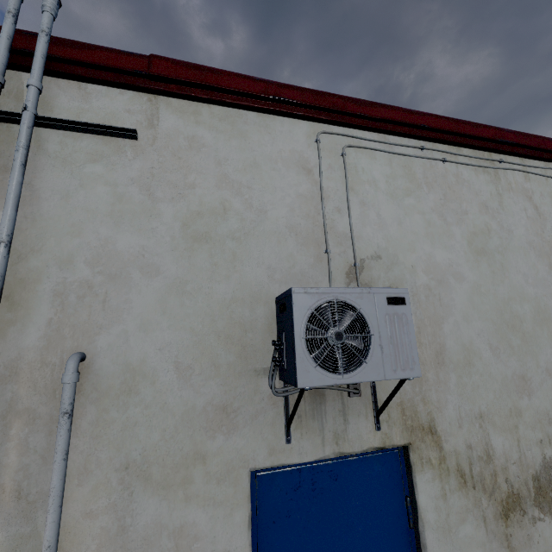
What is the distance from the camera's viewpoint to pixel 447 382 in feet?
7.04

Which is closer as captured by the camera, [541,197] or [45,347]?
[45,347]

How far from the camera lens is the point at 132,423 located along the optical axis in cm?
157

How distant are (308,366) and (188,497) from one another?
3.32 ft

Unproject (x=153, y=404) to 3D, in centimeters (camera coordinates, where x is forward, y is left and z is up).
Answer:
(162, 71, -75)

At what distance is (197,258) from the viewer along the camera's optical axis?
1883 mm

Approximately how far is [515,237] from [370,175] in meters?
1.63

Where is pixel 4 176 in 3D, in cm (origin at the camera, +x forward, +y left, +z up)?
(170, 167, 61)

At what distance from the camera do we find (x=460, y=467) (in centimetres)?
201

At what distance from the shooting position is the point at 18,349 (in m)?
1.51

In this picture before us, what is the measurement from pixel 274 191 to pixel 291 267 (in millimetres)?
627

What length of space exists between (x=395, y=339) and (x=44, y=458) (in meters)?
2.01

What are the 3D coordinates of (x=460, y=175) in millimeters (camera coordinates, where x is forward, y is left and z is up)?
(2734, -1824, 995)

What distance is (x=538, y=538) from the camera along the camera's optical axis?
203 cm

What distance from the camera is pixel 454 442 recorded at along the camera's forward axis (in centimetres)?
204

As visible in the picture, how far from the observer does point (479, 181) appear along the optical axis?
279 cm

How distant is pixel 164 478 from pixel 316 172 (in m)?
2.33

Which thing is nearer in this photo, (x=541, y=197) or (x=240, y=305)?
(x=240, y=305)

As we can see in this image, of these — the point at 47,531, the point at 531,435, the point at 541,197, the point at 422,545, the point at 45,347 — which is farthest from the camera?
the point at 541,197

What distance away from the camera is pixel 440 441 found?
2.02 m

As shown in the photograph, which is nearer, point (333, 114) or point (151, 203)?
point (151, 203)

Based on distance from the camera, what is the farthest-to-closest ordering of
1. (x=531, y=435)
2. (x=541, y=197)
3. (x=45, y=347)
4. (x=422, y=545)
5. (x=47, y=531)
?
(x=541, y=197)
(x=531, y=435)
(x=422, y=545)
(x=45, y=347)
(x=47, y=531)

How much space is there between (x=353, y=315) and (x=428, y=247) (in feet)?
4.08
